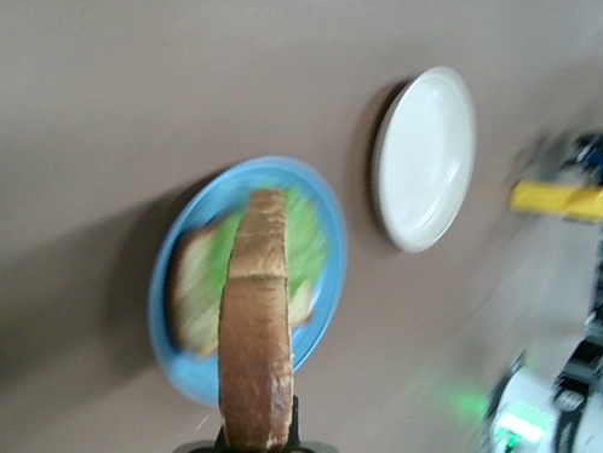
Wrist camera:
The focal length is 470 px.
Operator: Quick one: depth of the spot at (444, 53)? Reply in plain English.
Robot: Maybe 56.4 centimeters.
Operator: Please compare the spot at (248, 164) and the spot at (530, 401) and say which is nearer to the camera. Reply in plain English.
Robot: Should be the spot at (248, 164).
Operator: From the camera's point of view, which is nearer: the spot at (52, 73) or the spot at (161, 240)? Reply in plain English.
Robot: I'd say the spot at (52, 73).
